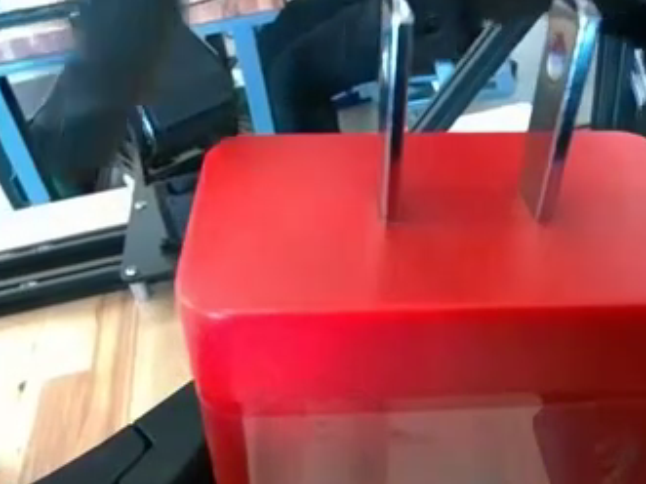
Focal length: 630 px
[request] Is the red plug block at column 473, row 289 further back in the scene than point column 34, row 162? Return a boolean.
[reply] False
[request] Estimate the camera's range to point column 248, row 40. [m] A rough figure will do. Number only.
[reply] 1.33
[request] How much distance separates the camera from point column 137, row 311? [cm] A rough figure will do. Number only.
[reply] 49
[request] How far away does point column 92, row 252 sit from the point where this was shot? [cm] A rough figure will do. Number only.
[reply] 54
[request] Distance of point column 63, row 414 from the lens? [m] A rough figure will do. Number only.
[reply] 0.41
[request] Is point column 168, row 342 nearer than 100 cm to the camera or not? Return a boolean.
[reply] True
